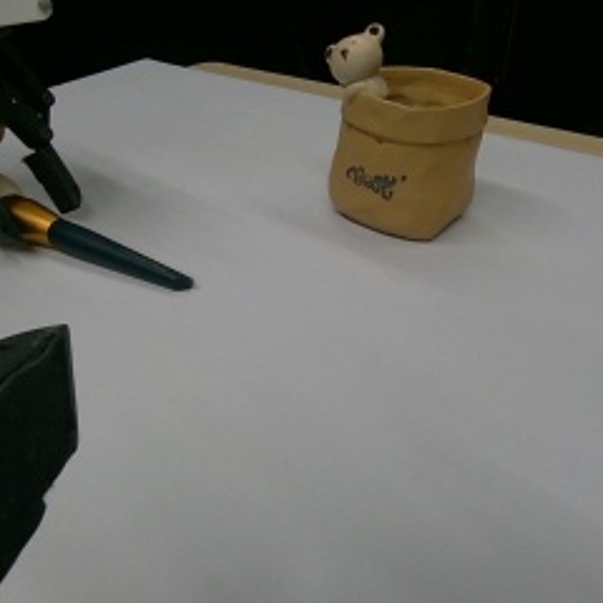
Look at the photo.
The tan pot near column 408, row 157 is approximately 0.074 m in width.
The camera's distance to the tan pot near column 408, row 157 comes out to 0.283 m.
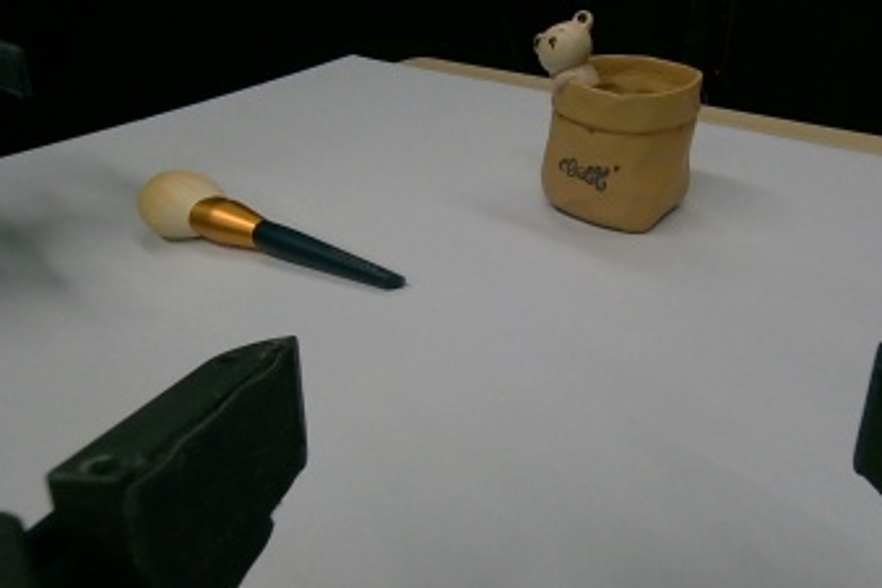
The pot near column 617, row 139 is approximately 0.076 m in width.
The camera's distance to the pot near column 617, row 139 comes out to 0.286 m.
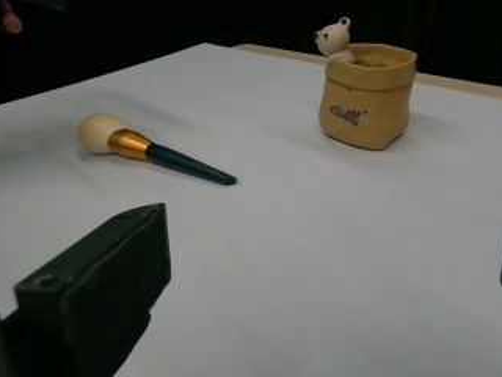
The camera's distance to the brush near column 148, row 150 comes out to 0.314 m.
